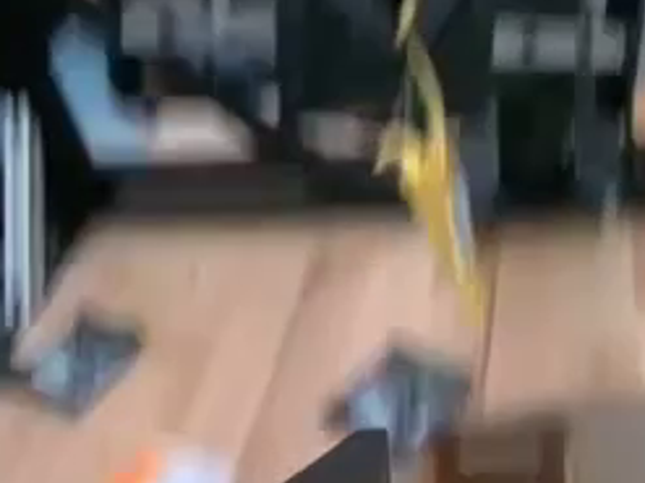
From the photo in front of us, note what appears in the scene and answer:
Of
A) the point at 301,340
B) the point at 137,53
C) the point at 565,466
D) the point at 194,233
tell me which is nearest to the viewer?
the point at 137,53

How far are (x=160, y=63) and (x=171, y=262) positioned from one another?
385mm

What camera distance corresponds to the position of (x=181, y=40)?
0.29 metres

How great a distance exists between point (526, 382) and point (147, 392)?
0.796ft

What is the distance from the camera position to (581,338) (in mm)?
516

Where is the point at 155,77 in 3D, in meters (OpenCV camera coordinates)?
(-0.054, -0.054, 0.303)

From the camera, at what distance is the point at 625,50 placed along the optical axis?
300 mm

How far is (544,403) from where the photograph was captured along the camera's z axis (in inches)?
18.93

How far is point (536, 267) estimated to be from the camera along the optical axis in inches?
22.71

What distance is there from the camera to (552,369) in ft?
1.64

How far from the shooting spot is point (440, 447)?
0.41 meters

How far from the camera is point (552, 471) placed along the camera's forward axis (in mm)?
390

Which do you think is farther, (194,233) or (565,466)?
(194,233)

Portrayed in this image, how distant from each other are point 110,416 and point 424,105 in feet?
1.31

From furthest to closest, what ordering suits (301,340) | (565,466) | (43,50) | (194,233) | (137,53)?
1. (194,233)
2. (43,50)
3. (301,340)
4. (565,466)
5. (137,53)

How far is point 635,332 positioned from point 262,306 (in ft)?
0.84

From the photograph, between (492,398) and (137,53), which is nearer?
(137,53)

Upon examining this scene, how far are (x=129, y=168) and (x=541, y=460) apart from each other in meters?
0.48

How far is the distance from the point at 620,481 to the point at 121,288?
39.3 cm

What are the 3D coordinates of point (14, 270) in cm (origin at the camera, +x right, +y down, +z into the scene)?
(-22.1, 2.3, 66.2)

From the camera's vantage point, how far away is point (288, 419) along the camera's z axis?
1.699 feet

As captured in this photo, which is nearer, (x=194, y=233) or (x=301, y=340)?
(x=301, y=340)

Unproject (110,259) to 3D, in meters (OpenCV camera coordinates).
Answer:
(-0.160, 0.016, 0.691)
